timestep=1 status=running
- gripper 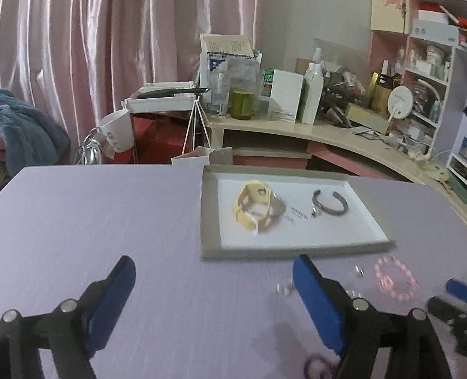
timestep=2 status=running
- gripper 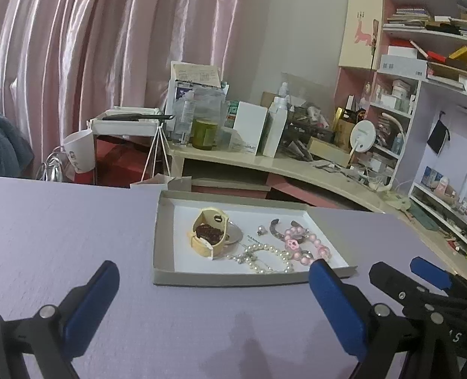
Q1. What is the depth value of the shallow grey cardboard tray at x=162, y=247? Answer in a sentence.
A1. Its depth is about 293 mm.

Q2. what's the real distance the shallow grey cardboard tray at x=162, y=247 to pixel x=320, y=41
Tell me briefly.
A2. About 1354 mm, straight-line.

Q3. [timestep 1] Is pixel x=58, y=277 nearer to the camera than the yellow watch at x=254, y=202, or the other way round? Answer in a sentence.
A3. I'd say pixel x=58, y=277.

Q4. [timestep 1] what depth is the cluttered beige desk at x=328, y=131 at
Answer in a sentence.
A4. It's 822 mm away.

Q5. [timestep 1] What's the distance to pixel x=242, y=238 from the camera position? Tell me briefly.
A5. Estimated at 302 mm.

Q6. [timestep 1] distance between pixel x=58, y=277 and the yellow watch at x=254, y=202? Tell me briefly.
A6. Close to 304 mm.

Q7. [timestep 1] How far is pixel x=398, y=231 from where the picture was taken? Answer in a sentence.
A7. The depth is 346 mm.

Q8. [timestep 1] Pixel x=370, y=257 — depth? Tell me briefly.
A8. Around 291 mm.

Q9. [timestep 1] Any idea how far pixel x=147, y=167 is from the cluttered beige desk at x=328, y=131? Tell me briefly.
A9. Roughly 692 mm in a straight line.

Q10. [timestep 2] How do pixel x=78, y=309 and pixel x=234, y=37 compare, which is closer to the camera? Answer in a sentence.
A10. That's pixel x=78, y=309.

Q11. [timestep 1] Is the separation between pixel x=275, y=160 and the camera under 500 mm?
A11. No.

